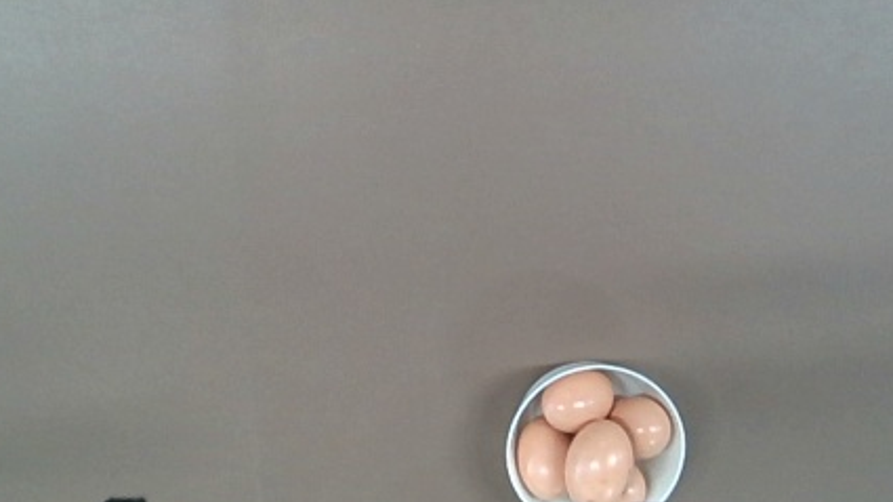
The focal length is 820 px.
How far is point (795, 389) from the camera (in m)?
0.575
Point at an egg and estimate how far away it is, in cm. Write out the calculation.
Pixel: (580, 400)
Edge pixels: (544, 417), (610, 384)
Size in pixels = √((610 - 544)² + (417 - 384)²) = 74 px
Physical size ≈ 4.9 cm
Distance from the camera = focal length × physical size / size in pixels = 820 × 4.9 / 74 = 54.3 cm
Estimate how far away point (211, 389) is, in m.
0.570
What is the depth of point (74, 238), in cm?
55.3
